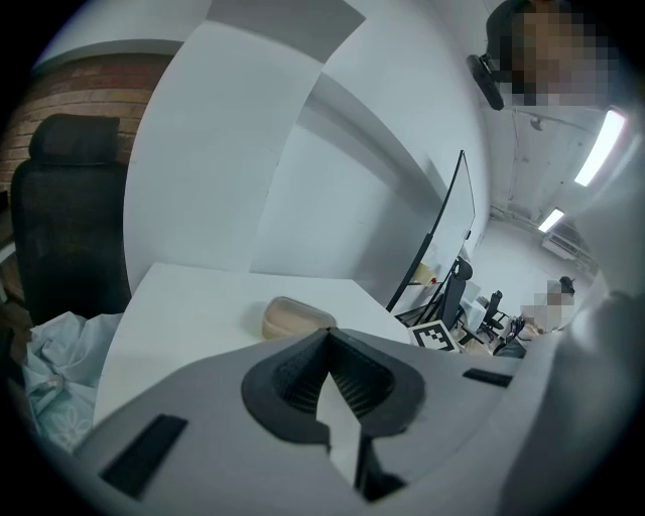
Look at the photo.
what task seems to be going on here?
the gripper seems to be reaching for the small object on the table.
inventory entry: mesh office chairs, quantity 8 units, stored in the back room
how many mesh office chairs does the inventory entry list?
the entry lists 8 units of mesh office chairs.
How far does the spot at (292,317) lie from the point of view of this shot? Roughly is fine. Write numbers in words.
Thirty-six centimetres
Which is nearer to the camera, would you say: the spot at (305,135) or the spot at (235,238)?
The spot at (235,238)
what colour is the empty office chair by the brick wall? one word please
black
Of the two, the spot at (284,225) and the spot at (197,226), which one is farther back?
The spot at (284,225)
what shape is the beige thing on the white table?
a rounded rectangle
